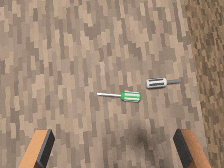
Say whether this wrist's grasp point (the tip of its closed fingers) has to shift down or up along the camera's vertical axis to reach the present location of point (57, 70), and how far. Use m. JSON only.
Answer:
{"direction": "up", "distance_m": 0.079}

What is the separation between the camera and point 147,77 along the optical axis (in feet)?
1.42

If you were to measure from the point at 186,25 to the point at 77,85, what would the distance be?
14.67 inches

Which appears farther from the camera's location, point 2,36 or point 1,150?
point 2,36

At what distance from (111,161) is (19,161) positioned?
25.1cm

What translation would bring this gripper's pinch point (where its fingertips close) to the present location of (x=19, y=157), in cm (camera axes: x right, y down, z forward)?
(-25.5, 16.2, 29.0)

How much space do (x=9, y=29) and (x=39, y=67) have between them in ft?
0.51

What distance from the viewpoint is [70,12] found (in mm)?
455

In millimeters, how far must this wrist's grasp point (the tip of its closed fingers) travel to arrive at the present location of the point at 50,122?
355

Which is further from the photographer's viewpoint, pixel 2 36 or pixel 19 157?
pixel 2 36

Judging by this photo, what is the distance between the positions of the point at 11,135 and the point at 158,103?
0.42 meters

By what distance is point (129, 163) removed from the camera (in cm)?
40.7

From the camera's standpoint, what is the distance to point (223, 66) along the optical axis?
4.418ft

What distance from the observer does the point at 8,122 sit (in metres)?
0.42

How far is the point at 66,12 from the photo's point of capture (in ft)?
1.49

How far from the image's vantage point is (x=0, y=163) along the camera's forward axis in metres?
0.41

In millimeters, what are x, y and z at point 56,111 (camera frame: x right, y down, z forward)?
(-159, 77, 423)

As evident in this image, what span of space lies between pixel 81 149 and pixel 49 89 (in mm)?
193

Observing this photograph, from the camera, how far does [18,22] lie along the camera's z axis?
0.45m

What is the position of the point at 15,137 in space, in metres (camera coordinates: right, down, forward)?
(-0.269, 0.149, 0.415)

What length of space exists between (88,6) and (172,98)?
14.68 inches

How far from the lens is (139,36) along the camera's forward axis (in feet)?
1.47

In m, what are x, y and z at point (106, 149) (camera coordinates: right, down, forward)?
(-0.014, 0.182, 0.411)
